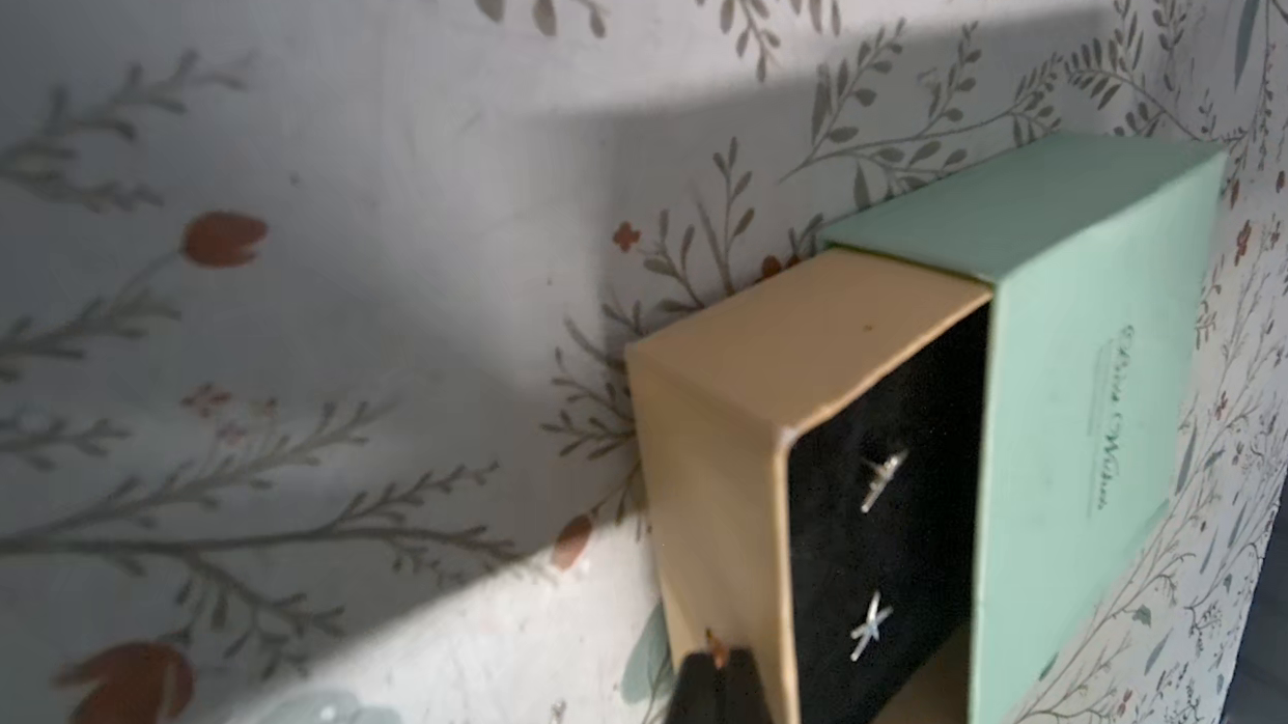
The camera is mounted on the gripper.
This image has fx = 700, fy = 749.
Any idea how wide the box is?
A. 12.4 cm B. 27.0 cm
A. 12.4 cm

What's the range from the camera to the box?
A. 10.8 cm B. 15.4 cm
A. 10.8 cm

